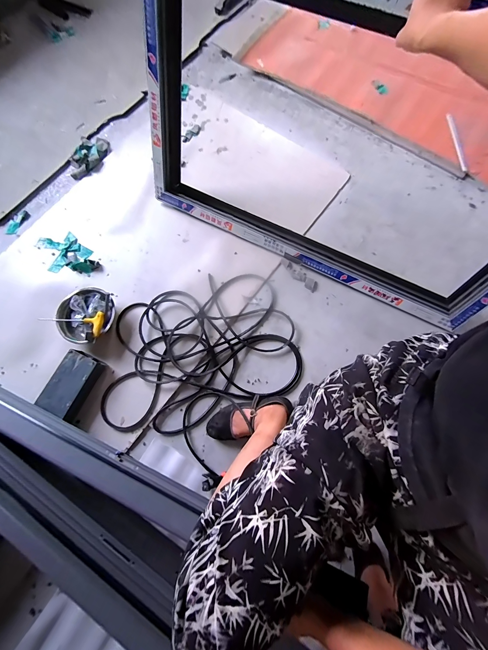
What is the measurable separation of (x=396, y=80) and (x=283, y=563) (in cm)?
168.1

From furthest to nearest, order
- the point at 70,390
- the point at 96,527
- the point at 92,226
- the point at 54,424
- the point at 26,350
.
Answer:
the point at 92,226, the point at 26,350, the point at 70,390, the point at 54,424, the point at 96,527

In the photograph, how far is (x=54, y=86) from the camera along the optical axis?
1121 millimetres

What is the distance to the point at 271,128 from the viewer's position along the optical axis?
102.7 centimetres

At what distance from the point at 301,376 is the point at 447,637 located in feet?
1.707

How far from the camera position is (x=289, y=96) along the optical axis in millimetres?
1085

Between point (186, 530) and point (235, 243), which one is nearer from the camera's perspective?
point (186, 530)

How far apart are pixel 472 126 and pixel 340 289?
82.7cm

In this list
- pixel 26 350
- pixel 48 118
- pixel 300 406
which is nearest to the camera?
pixel 300 406

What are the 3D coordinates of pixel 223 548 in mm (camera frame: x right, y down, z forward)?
(-26, 288, 319)

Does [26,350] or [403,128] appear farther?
[403,128]

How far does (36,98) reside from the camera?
3.609 ft

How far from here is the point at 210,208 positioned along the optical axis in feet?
2.912

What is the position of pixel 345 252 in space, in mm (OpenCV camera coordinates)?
(349, -250, 850)

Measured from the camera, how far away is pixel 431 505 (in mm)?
285

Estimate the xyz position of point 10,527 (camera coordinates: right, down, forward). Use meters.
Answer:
(-0.418, 0.363, 0.443)

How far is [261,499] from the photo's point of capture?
338mm

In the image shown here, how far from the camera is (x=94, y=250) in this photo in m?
0.888

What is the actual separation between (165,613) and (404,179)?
142.2 centimetres

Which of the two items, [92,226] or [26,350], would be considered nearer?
[26,350]

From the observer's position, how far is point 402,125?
1075 millimetres

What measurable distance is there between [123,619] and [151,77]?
47.33 inches

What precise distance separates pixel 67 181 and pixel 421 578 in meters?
1.469
